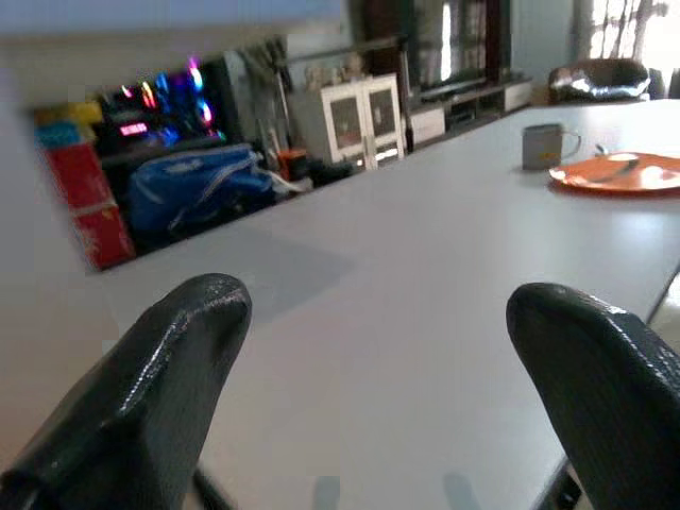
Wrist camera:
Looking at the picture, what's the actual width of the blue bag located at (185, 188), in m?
It's about 0.150 m across.
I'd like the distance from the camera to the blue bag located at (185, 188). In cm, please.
86.6 cm from the camera.
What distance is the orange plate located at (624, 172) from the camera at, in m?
It's roughly 0.749 m from the lens.
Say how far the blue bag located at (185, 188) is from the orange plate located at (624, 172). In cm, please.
Close to 81.6 cm.
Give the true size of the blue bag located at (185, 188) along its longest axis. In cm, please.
Somewhere around 27.6 cm.
